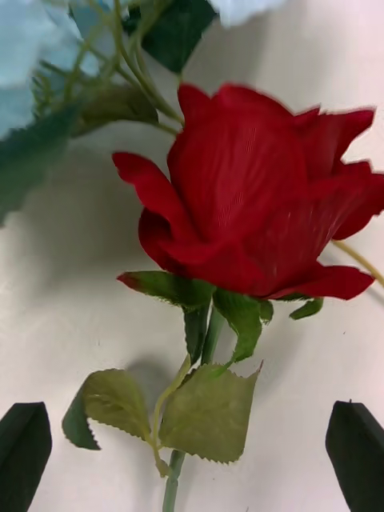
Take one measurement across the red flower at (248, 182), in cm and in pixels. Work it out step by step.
Real size ≈ 5.6 cm
Opposite edges: (232, 290), (262, 95)
Apparent size = sqrt((262 - 232)^2 + (290 - 95)^2) = 197 px
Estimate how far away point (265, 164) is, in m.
0.08
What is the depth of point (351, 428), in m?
0.09
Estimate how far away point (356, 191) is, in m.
0.08
